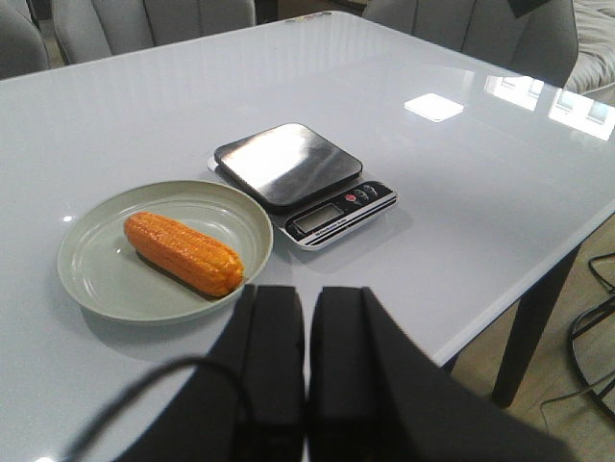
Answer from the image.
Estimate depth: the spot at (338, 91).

About 80.4 cm.

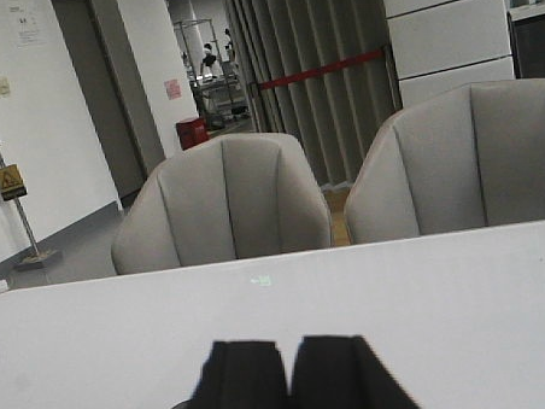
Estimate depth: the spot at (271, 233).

About 126.1 cm.

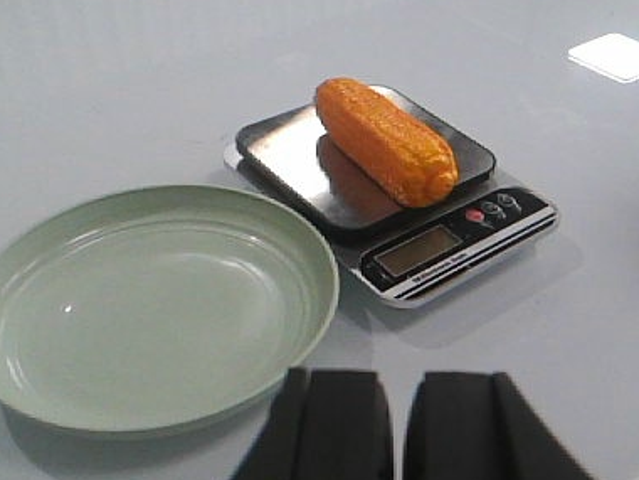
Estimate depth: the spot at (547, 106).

About 67.5 cm.

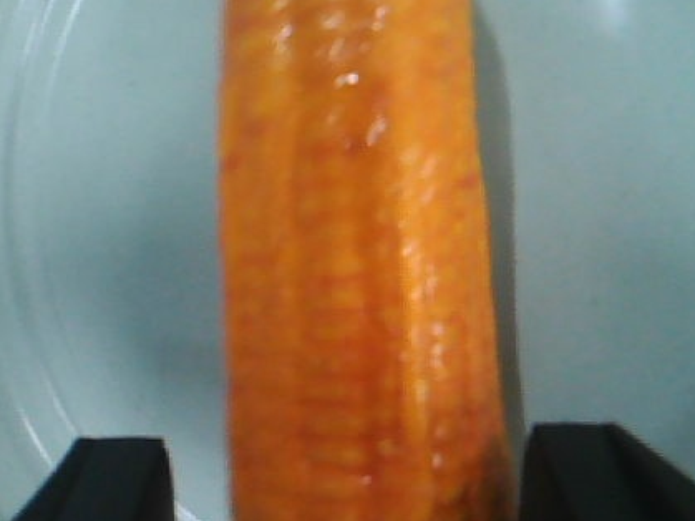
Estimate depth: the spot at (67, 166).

About 17.9 cm.

